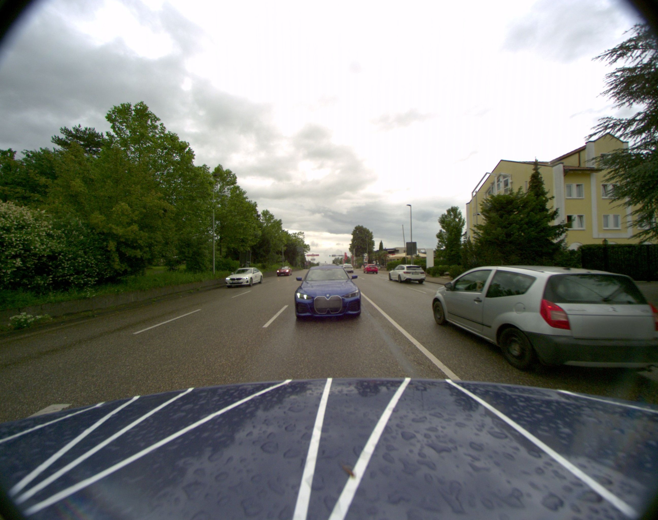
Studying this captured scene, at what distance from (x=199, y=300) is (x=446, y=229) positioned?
41.5 m

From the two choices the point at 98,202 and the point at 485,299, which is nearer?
the point at 485,299

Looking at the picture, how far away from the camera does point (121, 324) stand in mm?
7340

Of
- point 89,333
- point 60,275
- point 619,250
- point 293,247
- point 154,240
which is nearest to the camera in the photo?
point 89,333

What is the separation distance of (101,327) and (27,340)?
54.3 inches

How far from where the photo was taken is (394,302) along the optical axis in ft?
31.4

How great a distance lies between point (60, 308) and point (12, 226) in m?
2.78

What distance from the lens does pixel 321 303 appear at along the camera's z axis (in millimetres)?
5794

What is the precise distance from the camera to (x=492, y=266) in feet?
47.7

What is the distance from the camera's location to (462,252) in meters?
16.6

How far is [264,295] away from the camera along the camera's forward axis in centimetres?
1282

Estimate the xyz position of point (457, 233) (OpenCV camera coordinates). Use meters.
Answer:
(22.69, -5.08, 41.10)

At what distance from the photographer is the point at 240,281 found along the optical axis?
55.8 feet

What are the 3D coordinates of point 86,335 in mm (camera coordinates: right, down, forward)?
(-6600, 1960, 6246)

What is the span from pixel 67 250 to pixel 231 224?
63.9ft

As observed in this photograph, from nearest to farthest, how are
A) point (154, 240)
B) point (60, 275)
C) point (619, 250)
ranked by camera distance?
point (60, 275)
point (154, 240)
point (619, 250)

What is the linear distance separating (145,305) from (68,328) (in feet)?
10.2

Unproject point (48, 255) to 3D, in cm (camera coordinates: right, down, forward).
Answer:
(-922, -22, 755)

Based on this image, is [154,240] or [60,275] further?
[154,240]

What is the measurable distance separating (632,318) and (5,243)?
1262 centimetres

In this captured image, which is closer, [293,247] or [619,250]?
[619,250]

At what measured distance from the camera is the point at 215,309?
30.3 ft

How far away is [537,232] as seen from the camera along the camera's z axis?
44.3 feet
